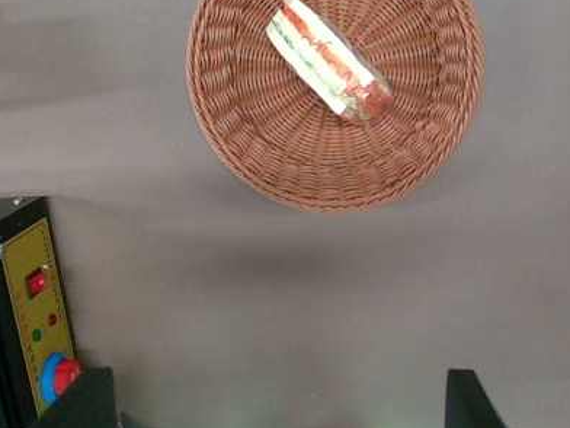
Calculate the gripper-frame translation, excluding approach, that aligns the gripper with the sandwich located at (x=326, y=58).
Right 1.4 cm; up 11.7 cm.
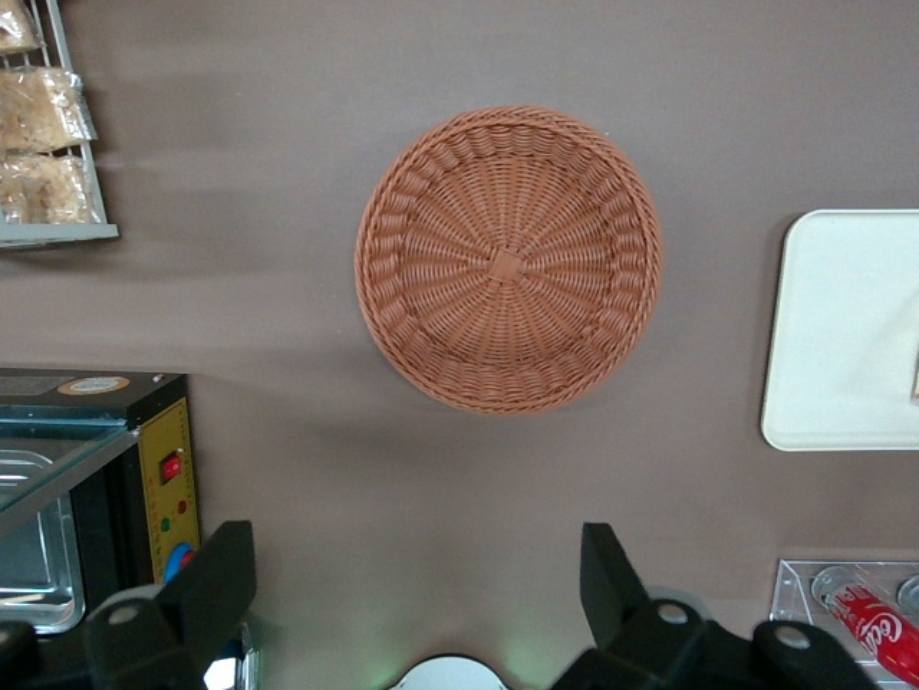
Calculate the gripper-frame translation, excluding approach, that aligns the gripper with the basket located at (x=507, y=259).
Right 6.0 cm; up 7.8 cm.
